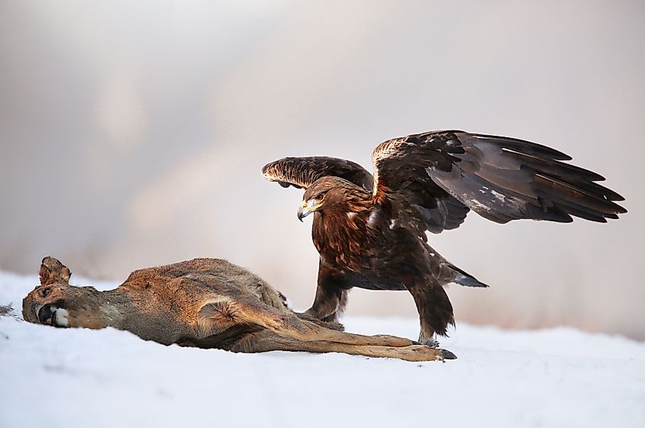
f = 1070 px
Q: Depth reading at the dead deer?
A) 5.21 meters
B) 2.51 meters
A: B
